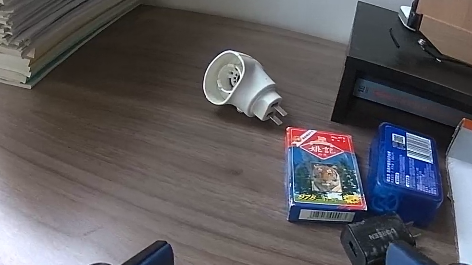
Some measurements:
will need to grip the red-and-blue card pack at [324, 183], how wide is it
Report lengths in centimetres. roughly 6.0 cm
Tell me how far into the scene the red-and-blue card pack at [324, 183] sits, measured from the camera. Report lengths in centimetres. roughly 27.5 cm
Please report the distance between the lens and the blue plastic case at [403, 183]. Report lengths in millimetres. roughly 267 mm
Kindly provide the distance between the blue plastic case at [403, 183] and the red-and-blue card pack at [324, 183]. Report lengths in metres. roughly 0.063 m
